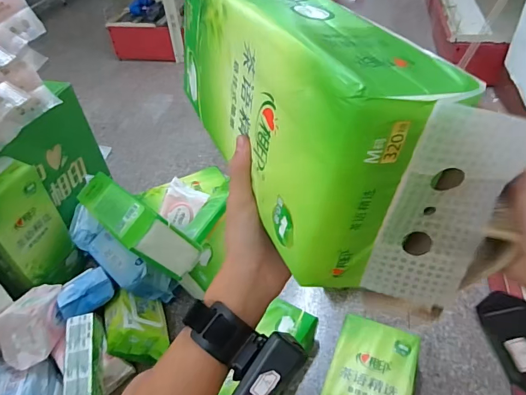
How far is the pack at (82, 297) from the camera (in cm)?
89.3
